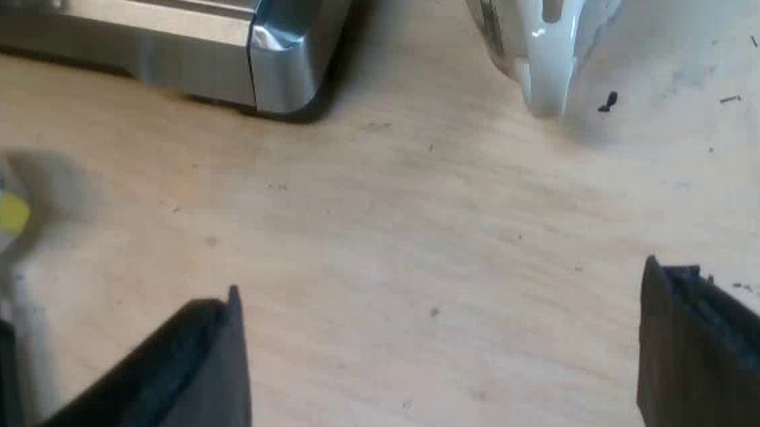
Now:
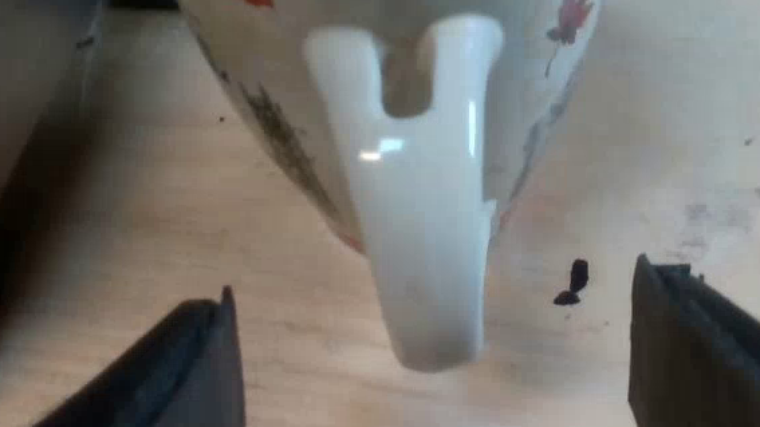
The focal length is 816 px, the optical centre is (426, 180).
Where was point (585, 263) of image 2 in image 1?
[616, 93]
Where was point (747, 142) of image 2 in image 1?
[713, 42]
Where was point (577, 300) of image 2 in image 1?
[608, 110]
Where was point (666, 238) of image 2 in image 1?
[660, 87]
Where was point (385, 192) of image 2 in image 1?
[538, 48]
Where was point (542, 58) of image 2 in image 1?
[605, 0]
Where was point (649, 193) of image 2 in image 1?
[656, 63]
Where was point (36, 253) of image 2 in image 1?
[349, 57]
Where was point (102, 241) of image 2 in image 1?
[380, 55]
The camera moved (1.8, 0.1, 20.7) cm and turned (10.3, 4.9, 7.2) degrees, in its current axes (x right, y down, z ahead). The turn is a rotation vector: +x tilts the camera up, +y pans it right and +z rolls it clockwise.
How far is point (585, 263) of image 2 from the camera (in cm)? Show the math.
Same point in image 1: (616, 93)
Lens distortion: small
Corrected for the turn = (616, 93) rotated by (-10.3, -4.9, -7.2) degrees = (540, 222)
Parallax in x = 540 - 585 = -45 px
Pixels from centre = 540 - 426 = 114 px
Depth = (focal length * move right - pixels from centre * move ahead) / parallax = (816 * 1.8 - 114 * 20.7) / (-45) = (1468.8 - 2359.8) / (-45) = -891 / (-45) = 19.8 cm
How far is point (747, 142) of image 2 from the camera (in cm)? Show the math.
Same point in image 1: (713, 42)
Lens distortion: small
Corrected for the turn = (713, 42) rotated by (-10.3, -4.9, -7.2) degrees = (623, 162)
Parallax in x = 623 - 747 = -124 px
Pixels from centre = 623 - 426 = 197 px
Depth = (focal length * move right - pixels from centre * move ahead) / parallax = (816 * 1.8 - 197 * 20.7) / (-124) = (1468.8 - 4077.9) / (-124) = -2609.1 / (-124) = 21.0 cm
